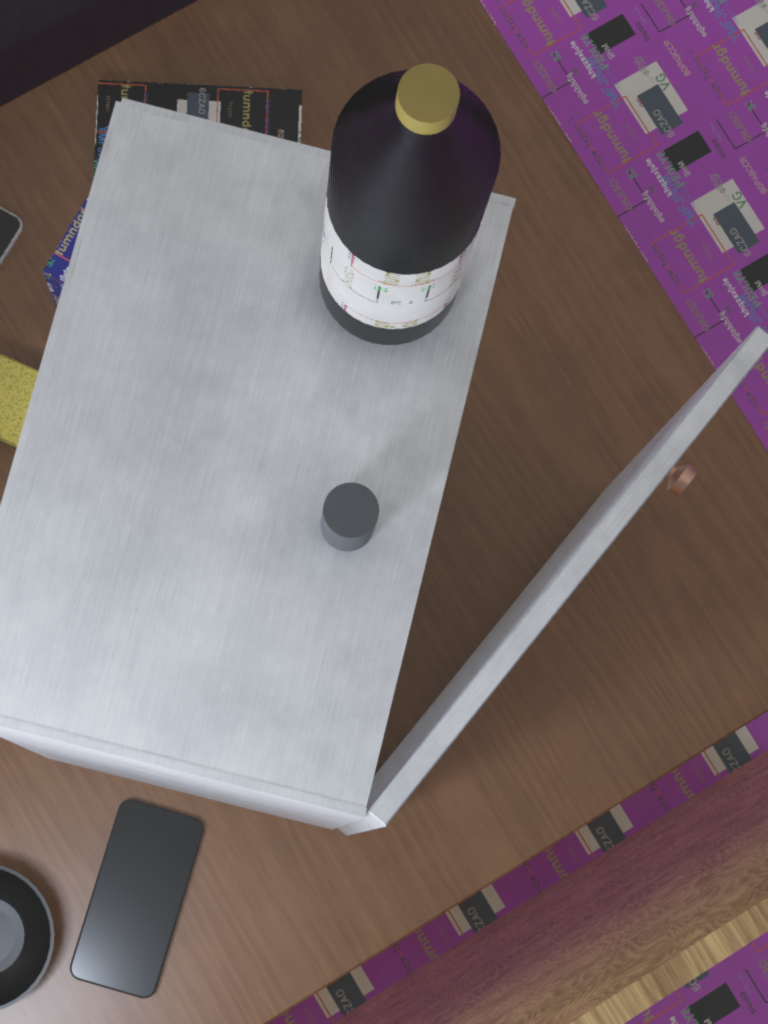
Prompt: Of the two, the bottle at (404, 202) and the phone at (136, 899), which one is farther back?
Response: the phone

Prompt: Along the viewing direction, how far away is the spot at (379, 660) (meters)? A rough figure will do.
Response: 1.2 m

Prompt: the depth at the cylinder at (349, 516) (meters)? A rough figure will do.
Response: 1.2 m

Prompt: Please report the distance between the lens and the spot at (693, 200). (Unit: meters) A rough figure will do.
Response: 2.6 m

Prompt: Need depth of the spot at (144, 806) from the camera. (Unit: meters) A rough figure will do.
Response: 1.8 m

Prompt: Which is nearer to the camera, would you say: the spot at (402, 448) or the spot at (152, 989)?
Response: the spot at (402, 448)

